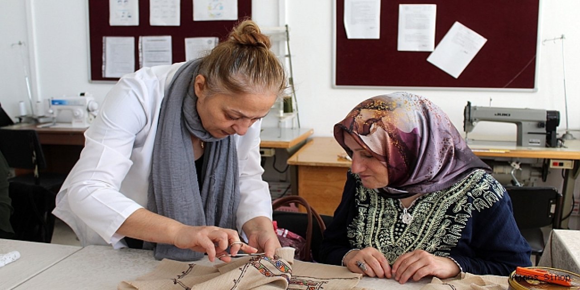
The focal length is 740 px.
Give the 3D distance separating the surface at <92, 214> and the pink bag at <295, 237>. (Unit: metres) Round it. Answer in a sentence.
The straight-line distance between the surface at <92, 214> and the pink bag at <295, 237> is 0.6 m.
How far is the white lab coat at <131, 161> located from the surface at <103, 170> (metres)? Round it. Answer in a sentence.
As the crow flies, the white lab coat at <131, 161> to the surface at <103, 170> is 0.1 m.
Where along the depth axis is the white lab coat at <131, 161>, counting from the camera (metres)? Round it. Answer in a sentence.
The white lab coat at <131, 161> is at a depth of 1.8 m.
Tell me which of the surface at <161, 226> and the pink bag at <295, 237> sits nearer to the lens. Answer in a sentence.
In the comparison between the surface at <161, 226> and the pink bag at <295, 237>, the closer to the camera is the surface at <161, 226>.
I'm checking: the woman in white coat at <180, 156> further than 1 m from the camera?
yep
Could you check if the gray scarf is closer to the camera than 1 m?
nope
